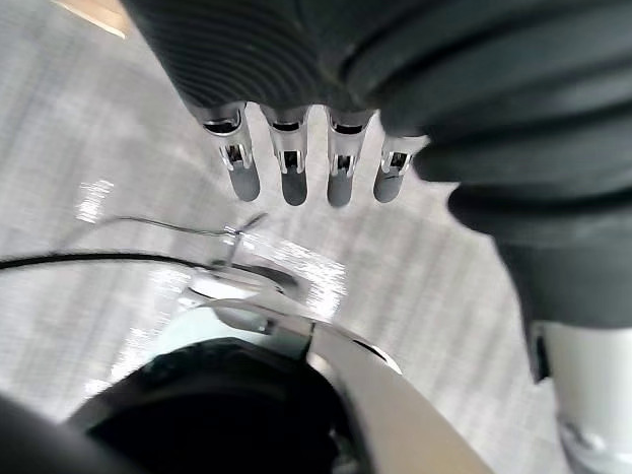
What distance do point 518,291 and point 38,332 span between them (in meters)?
0.721

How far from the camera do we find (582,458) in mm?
87

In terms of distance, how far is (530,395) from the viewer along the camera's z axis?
75.5 centimetres

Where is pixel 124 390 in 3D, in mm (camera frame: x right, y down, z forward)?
(-57, 46, 92)

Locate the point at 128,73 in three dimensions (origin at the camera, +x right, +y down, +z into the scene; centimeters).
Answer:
(-32.2, -28.0, 54.9)

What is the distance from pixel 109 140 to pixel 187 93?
0.570 metres

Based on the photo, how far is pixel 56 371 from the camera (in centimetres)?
54.5

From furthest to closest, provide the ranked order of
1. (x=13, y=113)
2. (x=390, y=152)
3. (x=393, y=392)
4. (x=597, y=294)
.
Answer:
(x=13, y=113) > (x=390, y=152) > (x=393, y=392) > (x=597, y=294)

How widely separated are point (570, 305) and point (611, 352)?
0.019 metres

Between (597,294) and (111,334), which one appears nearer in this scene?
(597,294)

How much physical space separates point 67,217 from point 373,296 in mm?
580

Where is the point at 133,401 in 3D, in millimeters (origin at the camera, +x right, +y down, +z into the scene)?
(-51, 46, 86)

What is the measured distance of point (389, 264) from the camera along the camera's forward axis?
2.102 feet

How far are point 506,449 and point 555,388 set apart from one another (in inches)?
36.44

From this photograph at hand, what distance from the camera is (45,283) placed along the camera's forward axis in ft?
1.763

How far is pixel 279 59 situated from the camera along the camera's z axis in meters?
0.070

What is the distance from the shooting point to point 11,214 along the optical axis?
0.524 m

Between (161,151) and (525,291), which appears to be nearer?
(525,291)

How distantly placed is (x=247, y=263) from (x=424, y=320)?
0.405m

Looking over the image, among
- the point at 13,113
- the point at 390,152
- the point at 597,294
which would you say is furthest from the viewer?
the point at 13,113

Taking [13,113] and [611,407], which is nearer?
[611,407]

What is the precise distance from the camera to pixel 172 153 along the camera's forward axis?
0.564 metres

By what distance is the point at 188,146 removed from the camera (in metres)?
0.567
